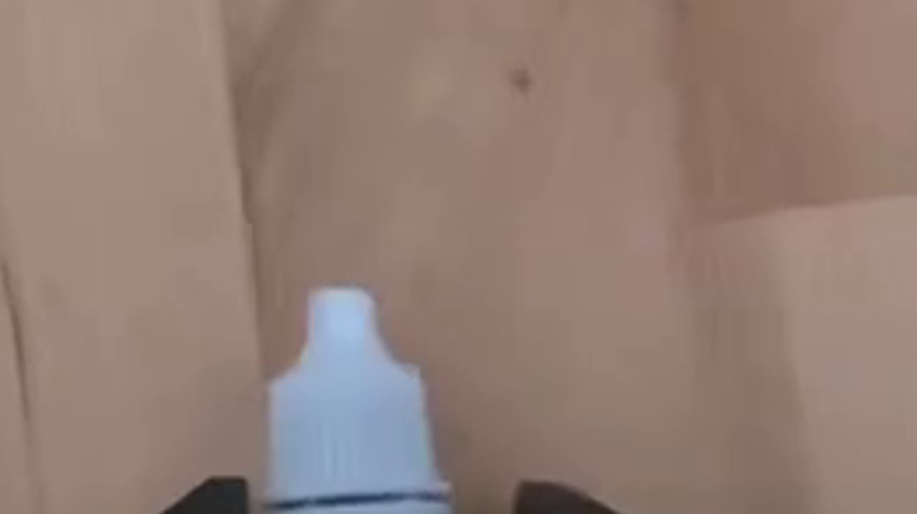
the cap @ (351, 424) grip opening (mm) ... 15
